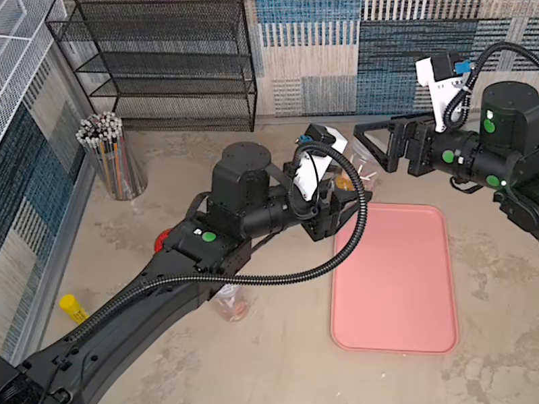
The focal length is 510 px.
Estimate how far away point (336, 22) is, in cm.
107.9
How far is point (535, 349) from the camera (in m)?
0.884
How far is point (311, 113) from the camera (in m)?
1.267
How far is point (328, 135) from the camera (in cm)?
63.5
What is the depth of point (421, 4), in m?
1.047
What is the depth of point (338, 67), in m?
1.167
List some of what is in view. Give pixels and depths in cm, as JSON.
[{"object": "cup of coloured pencils", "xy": [127, 177], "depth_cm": 104.7}, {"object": "black wire shelf rack", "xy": [150, 53], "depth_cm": 111.8}]
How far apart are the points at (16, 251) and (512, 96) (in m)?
0.898
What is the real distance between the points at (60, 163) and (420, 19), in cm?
83.9
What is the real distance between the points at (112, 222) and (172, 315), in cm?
61.0
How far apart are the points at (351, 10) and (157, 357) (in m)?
0.757
